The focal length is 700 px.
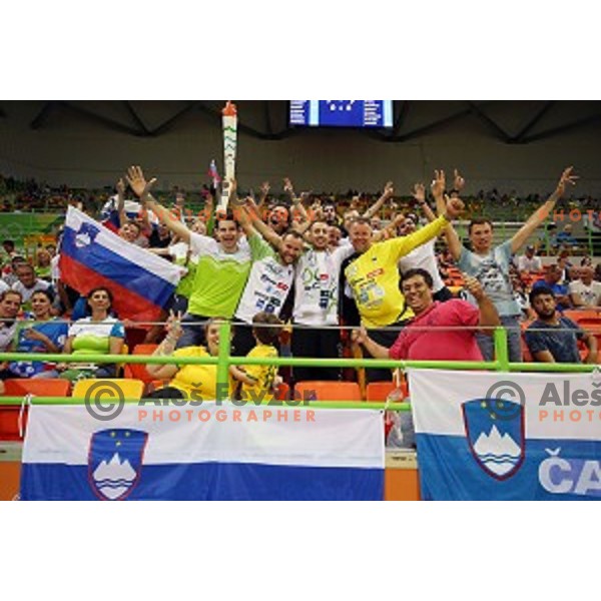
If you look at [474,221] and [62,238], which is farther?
[62,238]

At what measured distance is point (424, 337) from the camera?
470cm

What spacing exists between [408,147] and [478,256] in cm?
2189

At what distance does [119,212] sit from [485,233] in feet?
13.4

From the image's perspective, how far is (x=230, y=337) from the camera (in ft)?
15.5

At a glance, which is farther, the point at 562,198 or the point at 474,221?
the point at 562,198

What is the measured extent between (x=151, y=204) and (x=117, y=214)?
194 cm

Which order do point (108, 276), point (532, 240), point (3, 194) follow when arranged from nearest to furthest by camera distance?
1. point (108, 276)
2. point (532, 240)
3. point (3, 194)

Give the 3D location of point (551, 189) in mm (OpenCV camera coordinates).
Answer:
(9354, -4126, 26094)

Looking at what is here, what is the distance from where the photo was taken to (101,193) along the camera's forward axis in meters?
25.0

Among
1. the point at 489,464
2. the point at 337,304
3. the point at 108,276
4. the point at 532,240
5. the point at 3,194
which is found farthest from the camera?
the point at 3,194

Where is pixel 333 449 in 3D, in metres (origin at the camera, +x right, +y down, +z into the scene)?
(0.20, 0.92, 4.34)

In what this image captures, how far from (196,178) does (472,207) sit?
9949 millimetres

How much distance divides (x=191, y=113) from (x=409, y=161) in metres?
8.29

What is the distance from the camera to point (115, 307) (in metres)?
6.50

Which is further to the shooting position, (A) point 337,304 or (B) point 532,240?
(B) point 532,240

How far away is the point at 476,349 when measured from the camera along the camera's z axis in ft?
15.6

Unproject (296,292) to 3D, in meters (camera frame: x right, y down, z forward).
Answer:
(-0.03, -0.06, 5.50)

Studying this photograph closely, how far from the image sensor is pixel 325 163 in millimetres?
26328

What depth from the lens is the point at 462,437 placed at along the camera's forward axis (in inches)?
171

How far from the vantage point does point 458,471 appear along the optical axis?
14.1ft

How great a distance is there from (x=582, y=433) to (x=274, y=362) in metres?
1.96

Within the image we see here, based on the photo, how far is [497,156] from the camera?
2647cm
